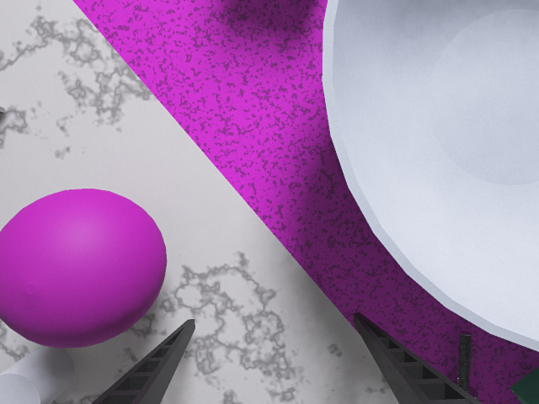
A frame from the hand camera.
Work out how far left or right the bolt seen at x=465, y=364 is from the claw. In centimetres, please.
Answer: I'd say 8.4 cm to the right.
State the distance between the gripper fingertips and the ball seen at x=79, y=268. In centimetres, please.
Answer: About 8.3 cm straight-line.
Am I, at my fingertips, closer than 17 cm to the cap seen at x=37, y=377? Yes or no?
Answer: yes
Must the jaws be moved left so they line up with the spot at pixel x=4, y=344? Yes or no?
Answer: yes
